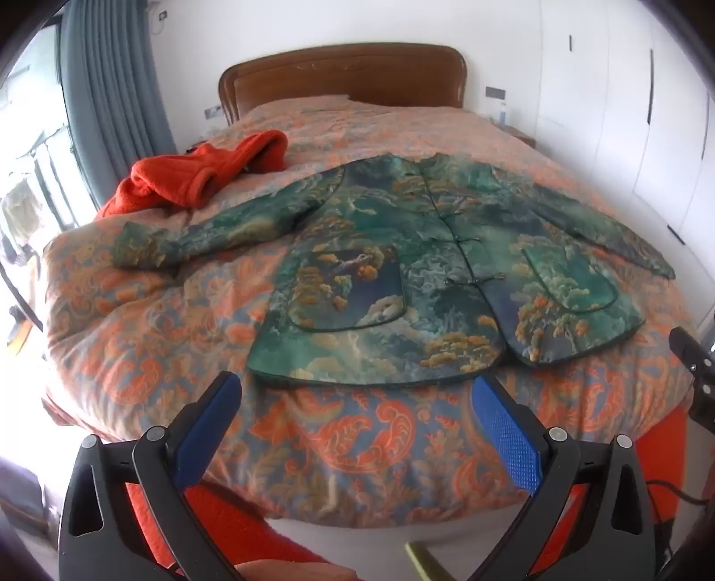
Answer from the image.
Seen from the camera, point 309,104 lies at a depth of 1.37 m.
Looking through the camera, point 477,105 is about 1.66 m away.
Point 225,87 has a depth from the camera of 1.41 m.
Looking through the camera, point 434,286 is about 0.34 m away.
